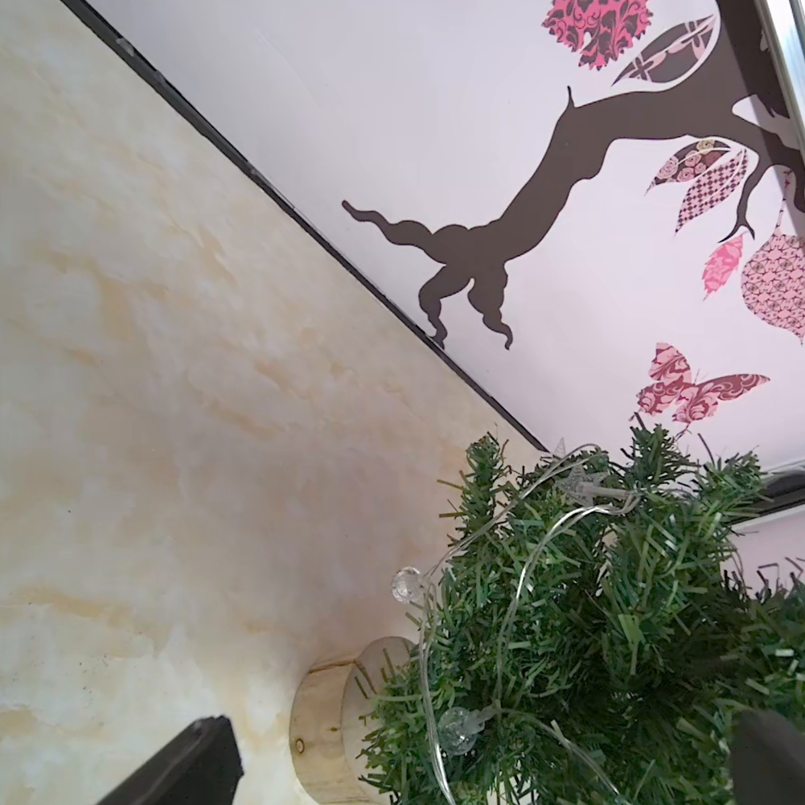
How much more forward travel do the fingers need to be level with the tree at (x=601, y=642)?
about 10.0 cm

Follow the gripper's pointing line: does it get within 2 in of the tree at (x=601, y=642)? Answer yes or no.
no

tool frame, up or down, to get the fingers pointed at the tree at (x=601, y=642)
down

